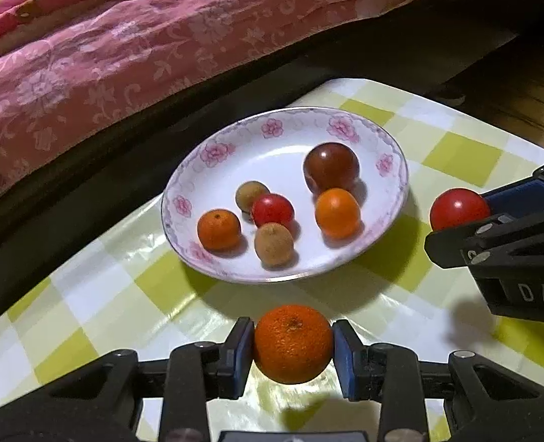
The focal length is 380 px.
The camera is separated from the spot at (296,324) by 13.4 centimetres.
From the camera's viewpoint, the closer of the spot at (185,202) and the spot at (418,22) is the spot at (185,202).
Seen from the camera, the spot at (60,13) lies at a depth of 26.0 centimetres.
The spot at (260,172) lies at roughly 31.0 centimetres from the camera.
Measured from the camera, the closer of the spot at (90,152) and the spot at (29,359) is the spot at (29,359).
Measured in 3D, the distance from the spot at (185,202) to the spot at (60,13) is 21.7 centimetres.
